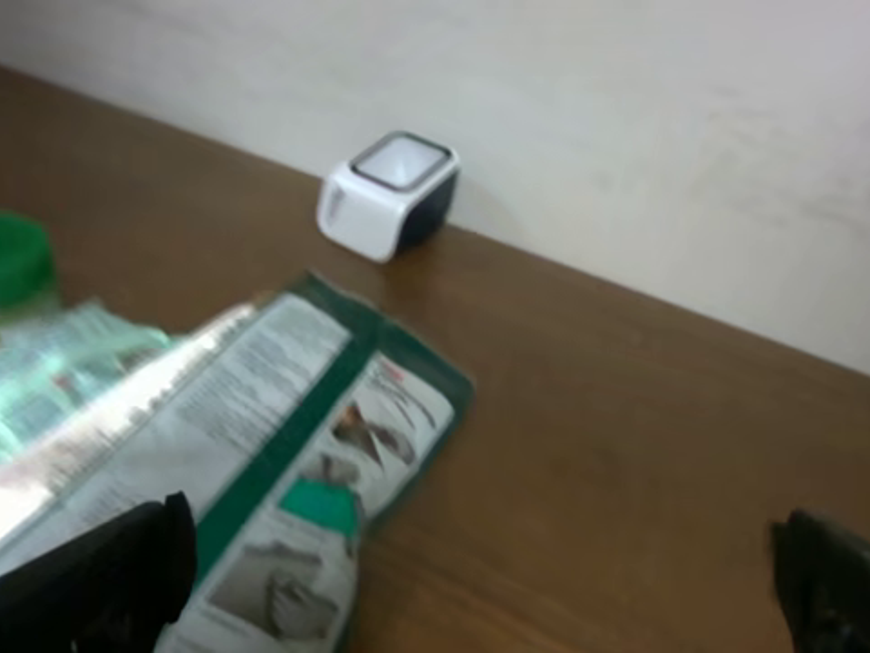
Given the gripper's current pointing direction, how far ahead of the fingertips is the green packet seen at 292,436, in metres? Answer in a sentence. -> Depth-wise, along the approach, the green packet seen at 292,436 lies in front of the fingers by 0.17 m.
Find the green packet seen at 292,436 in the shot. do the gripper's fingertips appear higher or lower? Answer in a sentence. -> In the shot, the gripper's fingertips appear lower than the green packet seen at 292,436.
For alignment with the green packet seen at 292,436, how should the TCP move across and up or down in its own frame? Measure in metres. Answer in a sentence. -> Aligning the claw with the green packet seen at 292,436 in the gripper frame takes 0.09 m to the left and 0.10 m down.
